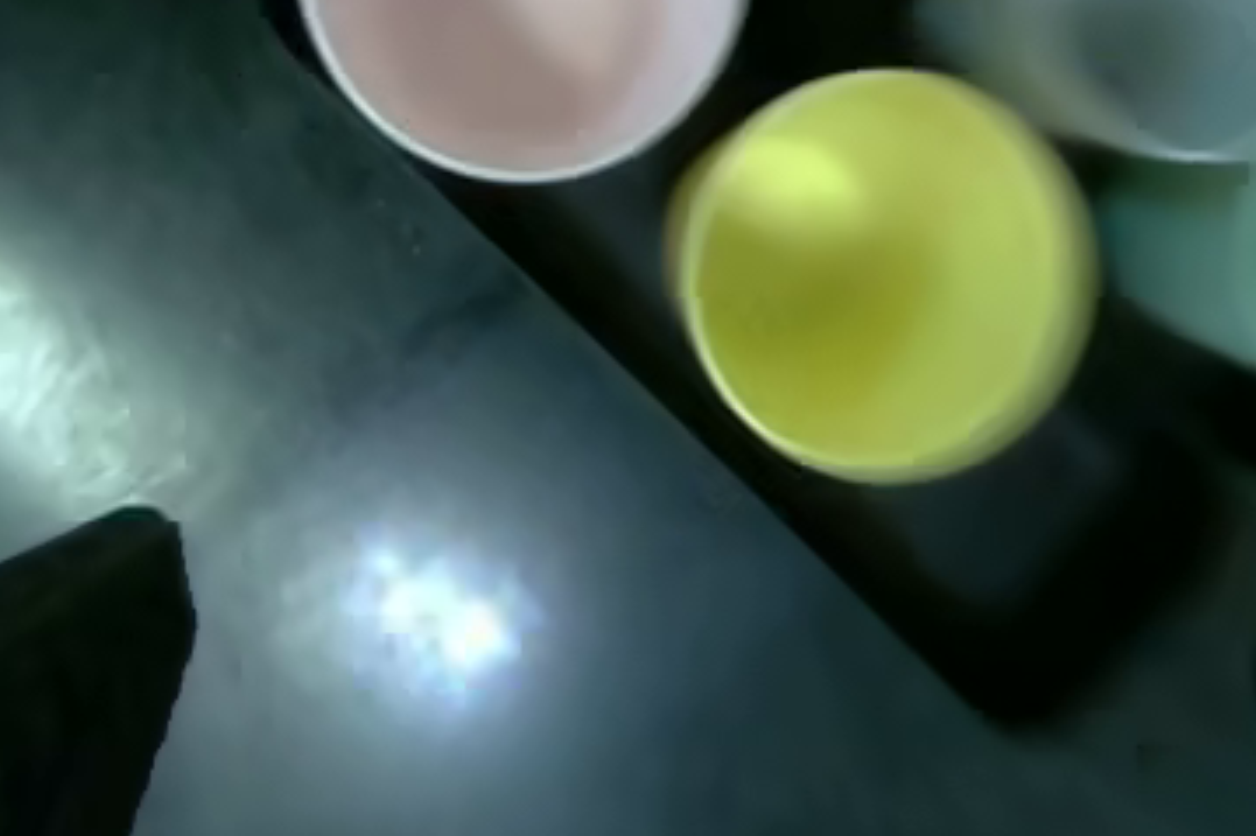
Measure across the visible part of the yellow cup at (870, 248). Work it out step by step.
Physical span ≈ 8.0 cm
Edges: (773, 102), (1002, 446)
Apparent span = √((1002 - 773)² + (446 - 102)²) = 413 px
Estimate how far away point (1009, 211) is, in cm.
22.5
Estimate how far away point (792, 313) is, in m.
0.269
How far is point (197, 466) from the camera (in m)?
0.279
